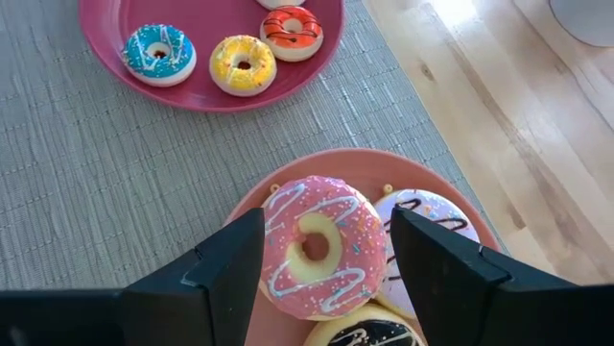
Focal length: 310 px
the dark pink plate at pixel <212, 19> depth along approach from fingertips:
0.19 m.
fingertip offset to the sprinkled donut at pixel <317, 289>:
Left by 0.00 m, down by 0.07 m and forward by 0.04 m.
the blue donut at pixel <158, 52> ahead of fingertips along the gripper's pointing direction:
0.15 m.
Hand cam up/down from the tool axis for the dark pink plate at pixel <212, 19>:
Up.
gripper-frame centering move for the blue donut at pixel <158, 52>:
Left by 0.12 m and up by 0.06 m.
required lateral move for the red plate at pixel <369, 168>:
Right.
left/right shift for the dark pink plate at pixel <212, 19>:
Left by 0.09 m.
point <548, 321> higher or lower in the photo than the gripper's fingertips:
Lower.
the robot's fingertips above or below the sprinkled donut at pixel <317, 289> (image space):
Above.
